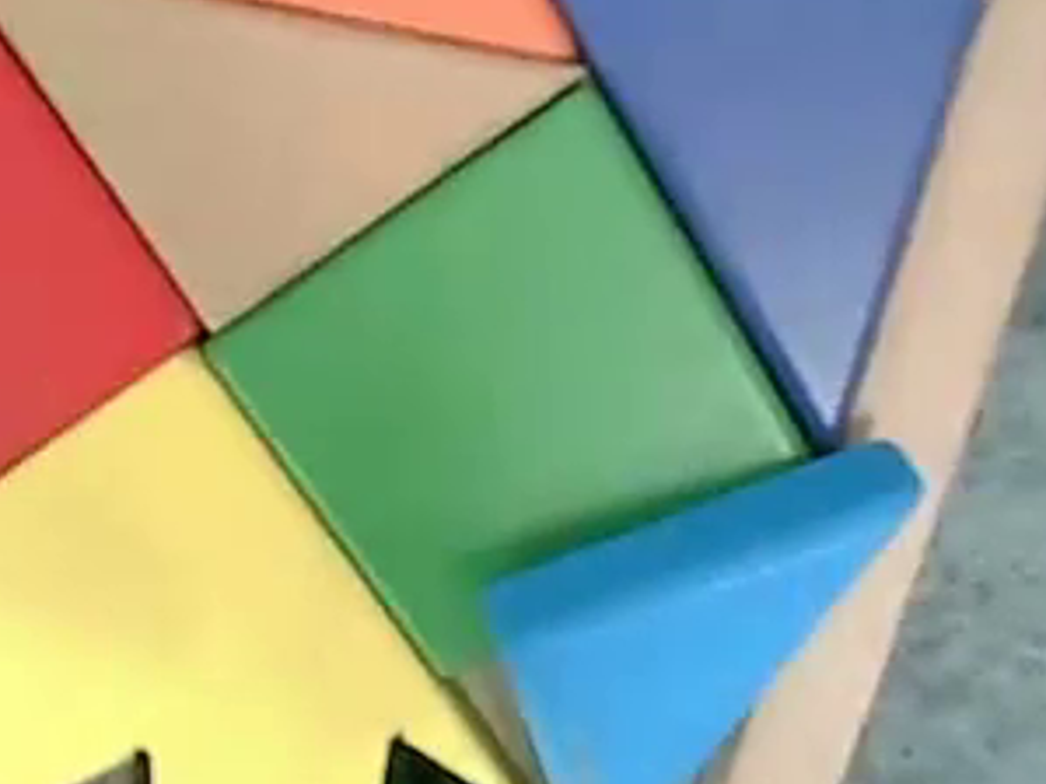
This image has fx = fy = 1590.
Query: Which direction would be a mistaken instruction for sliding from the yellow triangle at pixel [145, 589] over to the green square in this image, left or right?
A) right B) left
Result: B
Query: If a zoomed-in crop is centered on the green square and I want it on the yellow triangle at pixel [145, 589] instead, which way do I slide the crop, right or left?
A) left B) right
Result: A
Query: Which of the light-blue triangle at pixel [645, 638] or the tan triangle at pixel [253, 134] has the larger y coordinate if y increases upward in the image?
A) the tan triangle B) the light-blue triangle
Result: A
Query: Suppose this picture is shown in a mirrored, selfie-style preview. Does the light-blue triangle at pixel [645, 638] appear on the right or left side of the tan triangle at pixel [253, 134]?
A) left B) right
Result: A
